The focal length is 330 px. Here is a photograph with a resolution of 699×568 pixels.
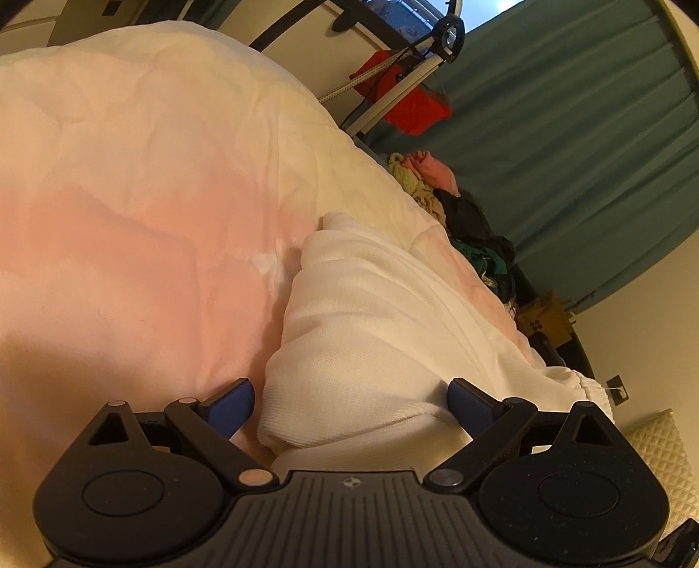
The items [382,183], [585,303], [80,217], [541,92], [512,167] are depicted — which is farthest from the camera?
[585,303]

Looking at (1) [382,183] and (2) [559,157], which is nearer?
(1) [382,183]

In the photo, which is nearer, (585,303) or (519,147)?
(519,147)

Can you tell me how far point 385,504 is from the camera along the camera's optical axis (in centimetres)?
5.4

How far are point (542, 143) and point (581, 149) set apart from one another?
233 mm

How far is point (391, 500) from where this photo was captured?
55 mm

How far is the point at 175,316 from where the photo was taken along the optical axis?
0.491 feet

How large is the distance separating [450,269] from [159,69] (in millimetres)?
487

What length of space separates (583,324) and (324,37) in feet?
7.31

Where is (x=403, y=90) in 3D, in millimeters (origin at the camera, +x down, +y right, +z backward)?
(-650, 155, -820)

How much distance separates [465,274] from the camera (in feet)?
1.84

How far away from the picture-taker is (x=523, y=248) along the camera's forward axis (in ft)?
5.29

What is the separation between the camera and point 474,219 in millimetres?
1239

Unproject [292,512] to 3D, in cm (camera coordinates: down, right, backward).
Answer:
(3.9, -1.1, -5.2)

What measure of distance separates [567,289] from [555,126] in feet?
3.30

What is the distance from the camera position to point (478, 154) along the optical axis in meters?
1.38

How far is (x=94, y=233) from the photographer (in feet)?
0.42

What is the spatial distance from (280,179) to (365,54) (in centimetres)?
137.1

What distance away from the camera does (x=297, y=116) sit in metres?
0.38

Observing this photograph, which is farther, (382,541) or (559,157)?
(559,157)

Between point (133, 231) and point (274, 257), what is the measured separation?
10.7 cm

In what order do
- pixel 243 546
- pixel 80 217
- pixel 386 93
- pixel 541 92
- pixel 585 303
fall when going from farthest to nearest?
pixel 585 303
pixel 541 92
pixel 386 93
pixel 80 217
pixel 243 546

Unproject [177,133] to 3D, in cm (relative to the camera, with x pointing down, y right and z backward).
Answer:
(-13.8, -14.0, -20.7)
